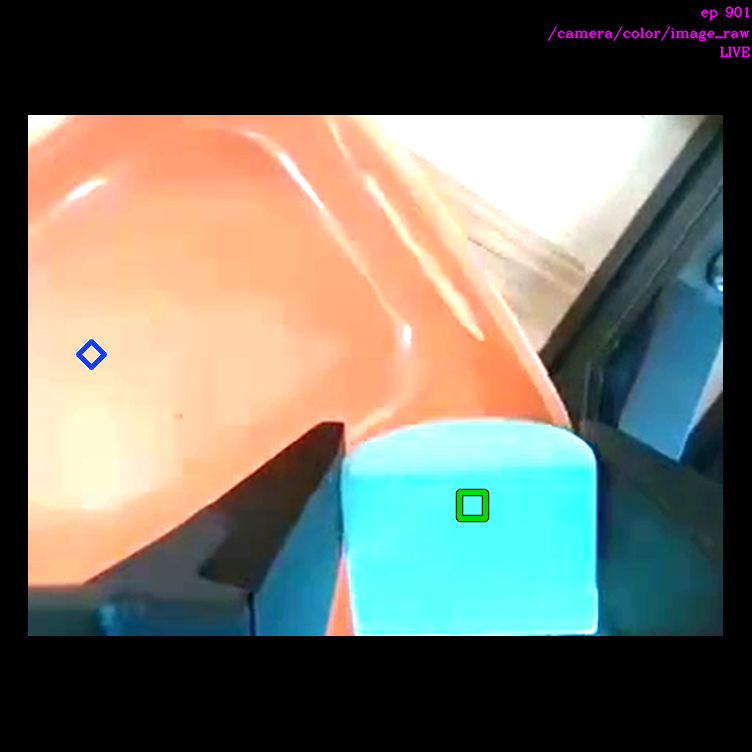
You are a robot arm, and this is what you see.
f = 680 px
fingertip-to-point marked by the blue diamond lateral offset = left by 7.6 cm
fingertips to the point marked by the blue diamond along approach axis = 4.1 cm
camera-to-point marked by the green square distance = 9.4 cm
